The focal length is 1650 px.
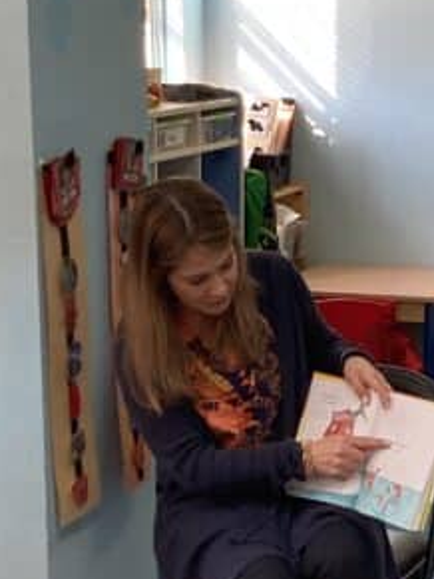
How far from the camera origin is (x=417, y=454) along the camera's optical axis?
2.95m

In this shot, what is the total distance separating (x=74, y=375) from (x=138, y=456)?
13.9 inches

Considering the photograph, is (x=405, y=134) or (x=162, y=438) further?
(x=405, y=134)

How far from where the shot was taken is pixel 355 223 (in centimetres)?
623

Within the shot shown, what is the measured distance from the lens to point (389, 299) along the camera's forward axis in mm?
5465

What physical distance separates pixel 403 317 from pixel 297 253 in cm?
74

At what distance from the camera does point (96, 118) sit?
3.42 metres

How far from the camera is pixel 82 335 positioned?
338 centimetres

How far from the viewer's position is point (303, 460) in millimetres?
2961

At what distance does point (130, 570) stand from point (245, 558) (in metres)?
0.72

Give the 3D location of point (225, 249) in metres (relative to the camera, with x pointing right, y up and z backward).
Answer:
(0.02, 0.07, -2.98)

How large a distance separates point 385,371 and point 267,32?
295cm

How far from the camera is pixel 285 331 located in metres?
3.18

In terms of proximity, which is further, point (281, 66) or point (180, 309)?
point (281, 66)

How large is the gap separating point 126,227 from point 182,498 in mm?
690

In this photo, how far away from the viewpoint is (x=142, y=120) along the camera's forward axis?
143 inches

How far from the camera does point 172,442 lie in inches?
120

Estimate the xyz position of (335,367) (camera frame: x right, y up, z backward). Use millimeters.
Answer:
(231, -151, -3228)

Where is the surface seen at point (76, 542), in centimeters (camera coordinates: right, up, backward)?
(-29, -52, -341)

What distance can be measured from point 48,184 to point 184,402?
1.68 feet
